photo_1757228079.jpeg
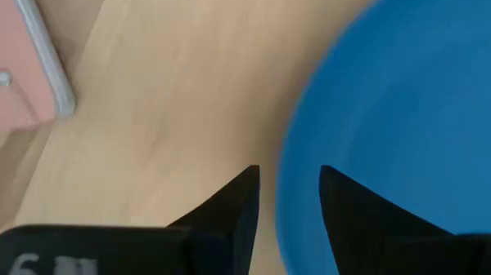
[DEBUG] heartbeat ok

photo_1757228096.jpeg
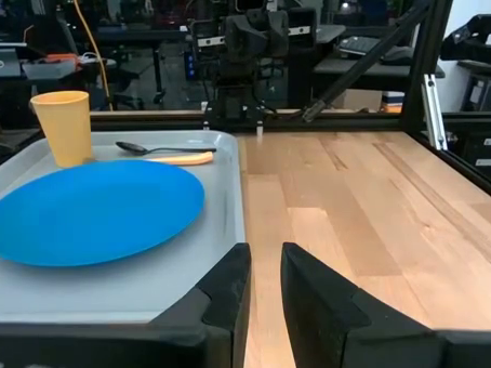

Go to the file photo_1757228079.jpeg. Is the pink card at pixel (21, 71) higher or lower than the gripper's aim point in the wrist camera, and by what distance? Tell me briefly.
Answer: Move 41 millimeters up.
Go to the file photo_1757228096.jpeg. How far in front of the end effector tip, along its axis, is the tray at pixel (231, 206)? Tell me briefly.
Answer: Roughly 299 millimeters ahead of the tips.
